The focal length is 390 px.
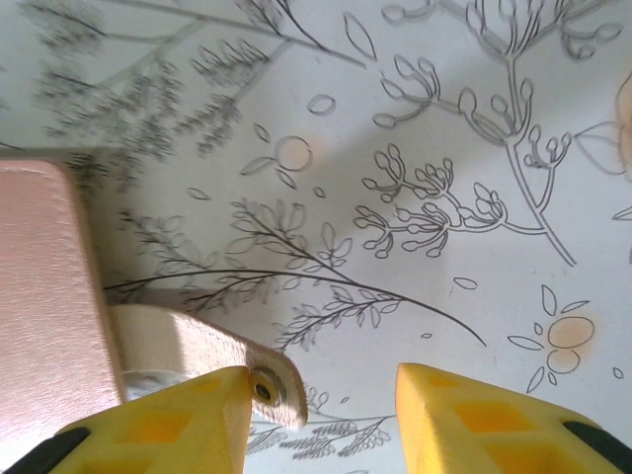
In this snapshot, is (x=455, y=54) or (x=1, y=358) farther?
(x=1, y=358)

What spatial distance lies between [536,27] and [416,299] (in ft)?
0.24

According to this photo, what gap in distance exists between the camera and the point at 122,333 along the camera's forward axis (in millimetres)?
110

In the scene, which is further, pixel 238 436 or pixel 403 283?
pixel 403 283

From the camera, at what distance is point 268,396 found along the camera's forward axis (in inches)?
4.10

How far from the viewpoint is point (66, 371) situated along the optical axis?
0.369 feet

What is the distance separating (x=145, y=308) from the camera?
10.5 cm

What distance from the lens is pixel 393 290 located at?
0.11 metres

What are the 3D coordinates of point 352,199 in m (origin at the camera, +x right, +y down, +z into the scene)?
(0.009, -0.010, 0.101)

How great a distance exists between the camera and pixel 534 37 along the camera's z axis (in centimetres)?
8.6

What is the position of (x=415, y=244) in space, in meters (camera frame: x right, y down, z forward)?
(0.026, 0.002, 0.105)

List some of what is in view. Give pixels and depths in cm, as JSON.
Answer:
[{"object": "closing strap", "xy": [259, 381], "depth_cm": 10.1}]

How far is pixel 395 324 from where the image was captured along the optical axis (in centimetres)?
11.3

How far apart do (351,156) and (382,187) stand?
0.037 ft

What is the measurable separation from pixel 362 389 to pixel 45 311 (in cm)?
9.5

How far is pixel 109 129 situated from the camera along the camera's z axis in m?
0.10

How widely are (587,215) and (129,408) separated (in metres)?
0.12
